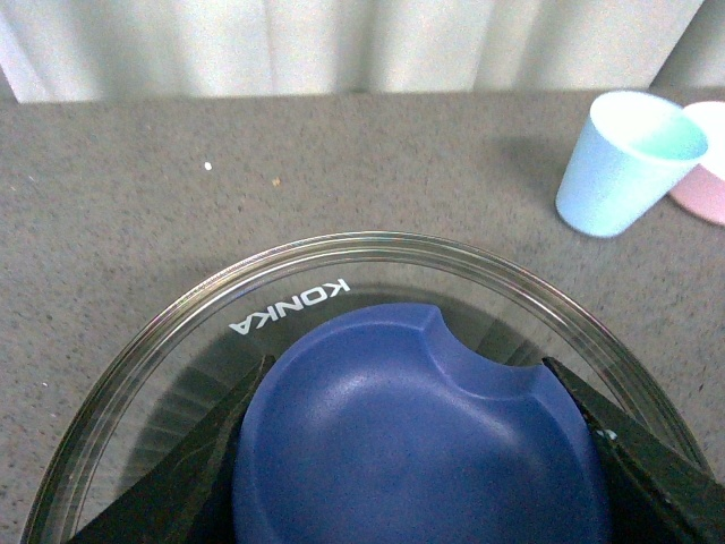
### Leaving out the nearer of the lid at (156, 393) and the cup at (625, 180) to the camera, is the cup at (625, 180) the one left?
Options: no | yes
yes

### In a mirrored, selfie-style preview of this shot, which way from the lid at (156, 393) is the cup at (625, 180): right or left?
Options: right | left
left

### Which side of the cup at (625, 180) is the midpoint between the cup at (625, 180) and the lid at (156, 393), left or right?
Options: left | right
left

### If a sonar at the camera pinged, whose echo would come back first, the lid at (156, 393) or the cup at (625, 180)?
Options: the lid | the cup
the lid

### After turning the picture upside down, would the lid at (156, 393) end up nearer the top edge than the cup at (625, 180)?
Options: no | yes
yes

